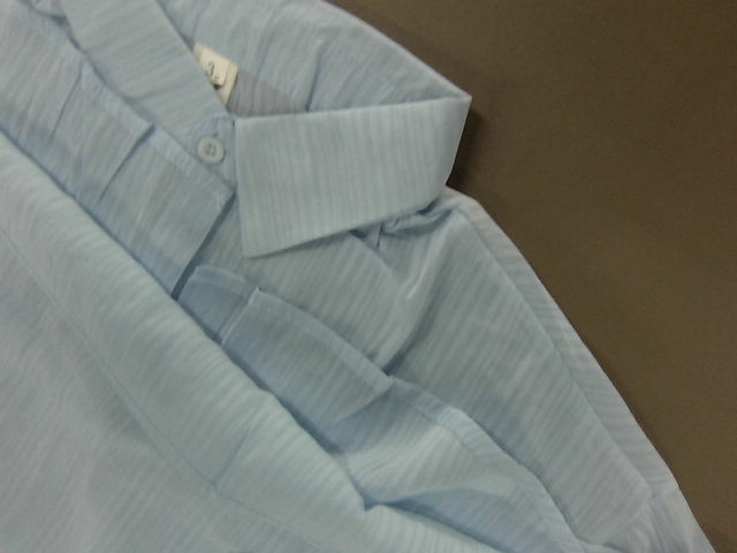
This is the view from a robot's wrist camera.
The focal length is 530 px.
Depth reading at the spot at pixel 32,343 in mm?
292 millimeters
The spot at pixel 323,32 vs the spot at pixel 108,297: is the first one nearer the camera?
yes
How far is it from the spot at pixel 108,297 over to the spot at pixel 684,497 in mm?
284 millimeters
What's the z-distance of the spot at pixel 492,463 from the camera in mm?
234 millimeters
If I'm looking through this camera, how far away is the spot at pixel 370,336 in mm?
244 millimeters
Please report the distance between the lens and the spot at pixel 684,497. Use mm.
223 millimeters
